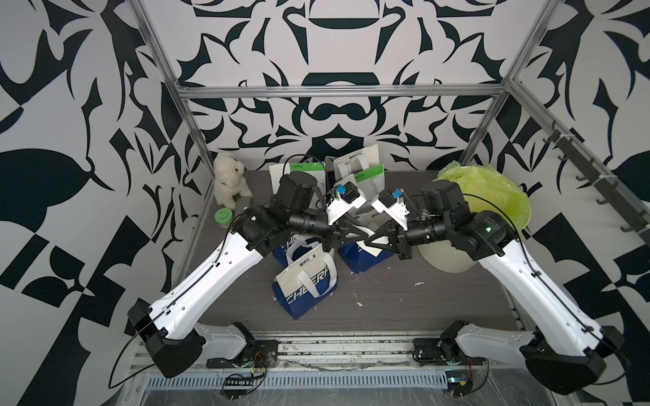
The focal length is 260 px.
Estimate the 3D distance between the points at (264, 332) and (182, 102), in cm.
87.8
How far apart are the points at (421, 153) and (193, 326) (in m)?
1.116
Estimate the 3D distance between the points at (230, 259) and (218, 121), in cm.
82.8
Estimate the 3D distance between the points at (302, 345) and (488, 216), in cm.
62.7
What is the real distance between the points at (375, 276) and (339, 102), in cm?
68.5
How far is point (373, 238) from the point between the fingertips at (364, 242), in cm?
3.0
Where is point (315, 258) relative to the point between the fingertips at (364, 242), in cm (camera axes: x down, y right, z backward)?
6.0, -11.9, -9.6
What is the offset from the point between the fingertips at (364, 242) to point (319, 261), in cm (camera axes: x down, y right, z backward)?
7.1, -11.0, -11.1
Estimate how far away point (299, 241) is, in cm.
80.8
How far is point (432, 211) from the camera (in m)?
0.510
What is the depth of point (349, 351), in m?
0.765
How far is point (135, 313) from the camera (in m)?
0.396
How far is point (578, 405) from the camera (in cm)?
68.4
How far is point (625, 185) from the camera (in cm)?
58.0
